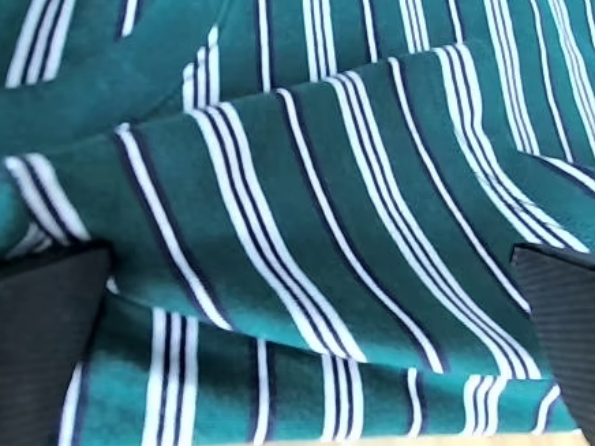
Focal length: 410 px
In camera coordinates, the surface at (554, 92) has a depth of 197 mm.
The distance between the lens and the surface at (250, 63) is 144 mm.
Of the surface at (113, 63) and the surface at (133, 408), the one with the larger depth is the surface at (113, 63).
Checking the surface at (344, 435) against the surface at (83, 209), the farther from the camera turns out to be the surface at (344, 435).
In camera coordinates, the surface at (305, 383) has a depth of 112 mm.
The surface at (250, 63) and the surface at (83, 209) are 79 mm apart.
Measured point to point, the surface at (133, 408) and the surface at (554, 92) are 214 mm apart.
